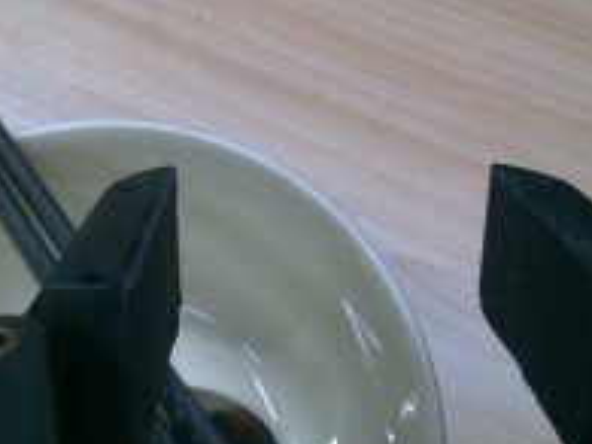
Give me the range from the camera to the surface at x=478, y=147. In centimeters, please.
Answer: 23.5cm
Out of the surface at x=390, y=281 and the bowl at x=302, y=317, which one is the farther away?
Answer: the bowl at x=302, y=317
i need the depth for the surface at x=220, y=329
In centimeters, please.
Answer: 17.7cm
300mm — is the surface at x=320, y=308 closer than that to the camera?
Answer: yep
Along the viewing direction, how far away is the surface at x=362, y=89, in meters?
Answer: 0.239m
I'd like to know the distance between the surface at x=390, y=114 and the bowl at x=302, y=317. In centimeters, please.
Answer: 10.6cm
